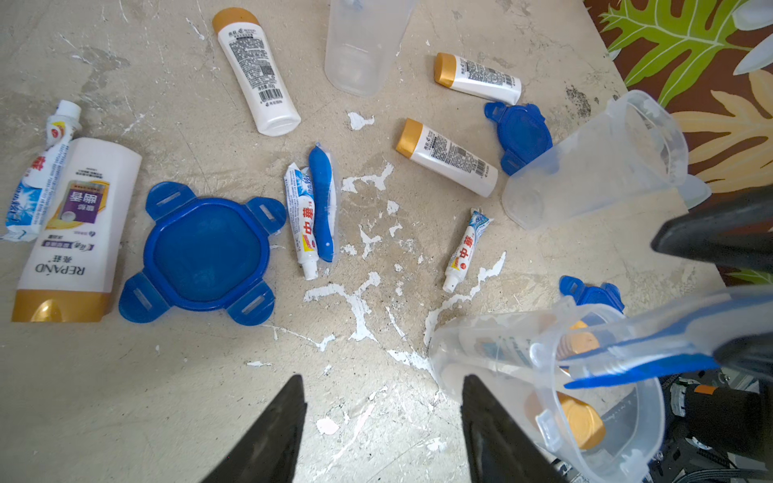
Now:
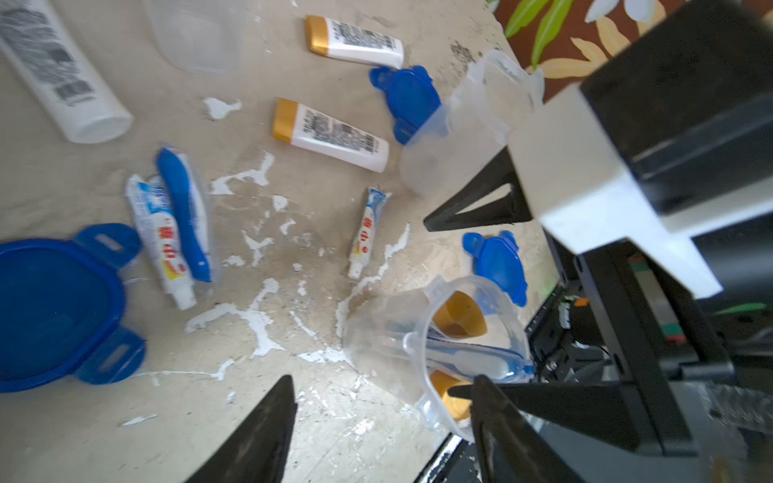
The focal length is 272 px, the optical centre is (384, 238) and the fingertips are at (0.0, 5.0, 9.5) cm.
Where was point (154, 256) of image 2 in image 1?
[295, 230]
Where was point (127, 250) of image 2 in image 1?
[277, 221]
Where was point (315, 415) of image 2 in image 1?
[394, 415]
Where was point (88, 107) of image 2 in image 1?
[276, 108]
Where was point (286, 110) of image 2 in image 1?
[412, 129]
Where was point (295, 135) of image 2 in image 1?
[416, 151]
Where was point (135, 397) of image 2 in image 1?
[259, 343]
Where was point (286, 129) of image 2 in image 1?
[410, 145]
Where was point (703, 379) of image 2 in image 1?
out of view
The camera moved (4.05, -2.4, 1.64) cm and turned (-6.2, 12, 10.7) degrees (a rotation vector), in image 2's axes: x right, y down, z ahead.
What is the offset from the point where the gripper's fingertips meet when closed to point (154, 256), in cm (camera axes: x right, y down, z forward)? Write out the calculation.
In image 1: (295, 230)
Lens distortion: small
Without the rotation = (295, 230) rotated by (6.2, -12, -10.7) degrees = (223, 222)
Disparity in x = 223 - 154 = 69 px
Pixels from centre = 223 - 384 = -161 px
Depth = (focal length * move right - pixels from centre * move ahead) / disparity = (272 * 4.05 - (-161) * 1.64) / 69 = (1101.6 - (-264.04)) / 69 = 1365.64 / 69 = 19.8 cm
Right of the camera = (x - centre x) * depth / focal length = (154 - 384) * 19.8 / 272 = -16.7 cm
Down from the camera = (y - centre y) * depth / focal length = (256 - 238) * 19.8 / 272 = 1.3 cm
From the fingertips = (right, down, depth) - fingertips = (-16.7, 1.3, 19.8) - (0.0, 5.0, 9.5) = (-16.7, -3.7, 10.3) cm
Is that point where the fingertips would close? no
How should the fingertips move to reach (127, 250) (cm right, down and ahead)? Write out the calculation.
In image 1: (277, 221)
Lens distortion: small
Without the rotation = (277, 221) rotated by (6.2, -12, -10.7) degrees = (199, 216)
Disparity in x = 199 - 127 = 72 px
Pixels from centre = 199 - 384 = -185 px
Depth = (focal length * move right - pixels from centre * move ahead) / disparity = (272 * 4.05 - (-185) * 1.64) / 72 = (1101.6 - (-303.4)) / 72 = 1405 / 72 = 19.5 cm
Right of the camera = (x - centre x) * depth / focal length = (127 - 384) * 19.5 / 272 = -18.4 cm
Down from the camera = (y - centre y) * depth / focal length = (250 - 238) * 19.5 / 272 = 0.9 cm
From the fingertips = (right, down, depth) - fingertips = (-18.4, 0.9, 19.5) - (0.0, 5.0, 9.5) = (-18.4, -4.1, 10.0) cm
Is that point where the fingertips would close? no
